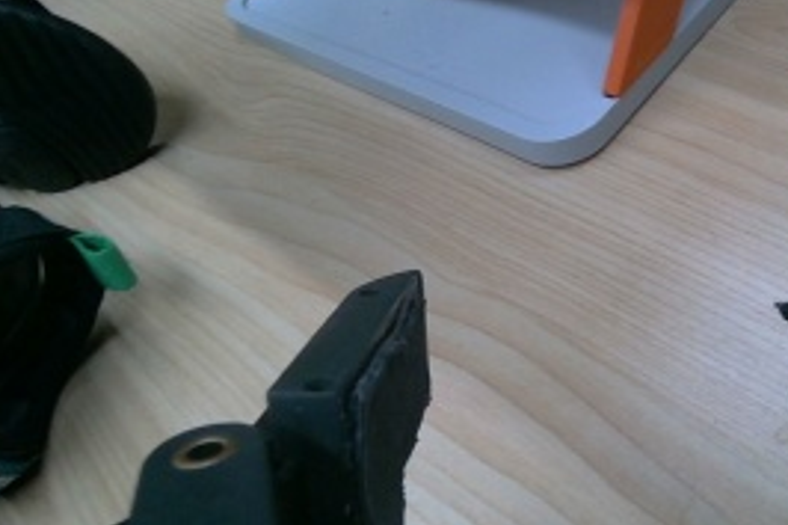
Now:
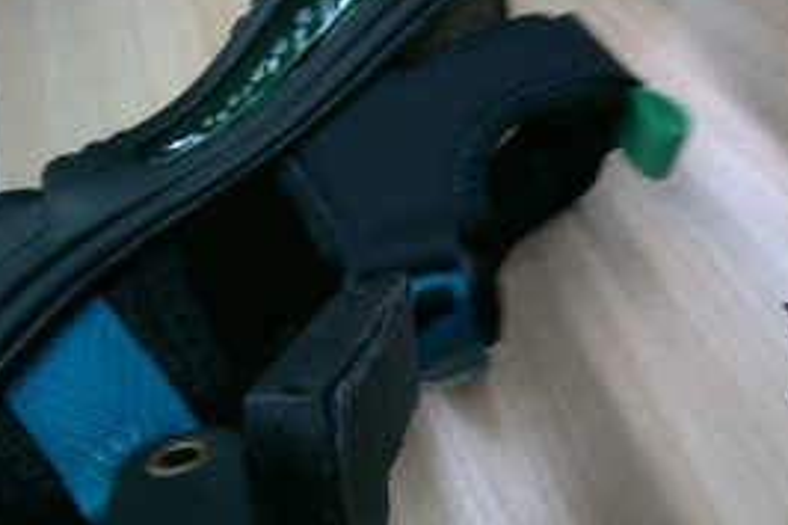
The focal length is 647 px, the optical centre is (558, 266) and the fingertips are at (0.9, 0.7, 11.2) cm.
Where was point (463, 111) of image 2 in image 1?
out of view
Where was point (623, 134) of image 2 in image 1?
[89, 267]
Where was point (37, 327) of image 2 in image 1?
out of view
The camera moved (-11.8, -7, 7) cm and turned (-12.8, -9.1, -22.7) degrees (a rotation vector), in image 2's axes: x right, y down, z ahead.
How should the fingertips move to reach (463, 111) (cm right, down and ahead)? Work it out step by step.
Match in image 1: out of view, so can't triangulate
Depth ~ 13.3 cm
Right of the camera = (x - centre x) * depth / focal length = (463 - 558) * 13.3 / 647 = -2.0 cm
Down from the camera = (y - centre y) * depth / focal length = (111 - 266) * 13.3 / 647 = -3.2 cm
From the fingertips = (right, down, depth) - fingertips = (-2.0, -3.2, 13.3) - (0.9, 0.7, 11.2) = (-2.9, -3.9, 2.1) cm
Between the fingers? no
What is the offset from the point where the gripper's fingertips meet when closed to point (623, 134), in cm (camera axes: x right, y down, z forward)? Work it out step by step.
Match in image 1: (89, 267)
Lens distortion: small
With the camera's turn undone = (89, 267) rotated by (12.8, 9.1, 22.7) degrees = (270, -27)
Disparity in x = 270 - 623 = -353 px
Pixels from centre = 270 - 558 = -288 px
Depth = (focal length * move right - pixels from centre * move ahead) / disparity = (647 * (-11.8) - (-288) * 7) / (-353) = (-7634.6 - (-2016)) / (-353) = -5618.6 / (-353) = 15.9 cm
Right of the camera = (x - centre x) * depth / focal length = (623 - 558) * 15.9 / 647 = 1.6 cm
Down from the camera = (y - centre y) * depth / focal length = (134 - 266) * 15.9 / 647 = -3.2 cm
From the fingertips = (right, down, depth) - fingertips = (1.6, -3.2, 15.9) - (0.9, 0.7, 11.2) = (0.7, -3.9, 4.7) cm
Between the fingers? no
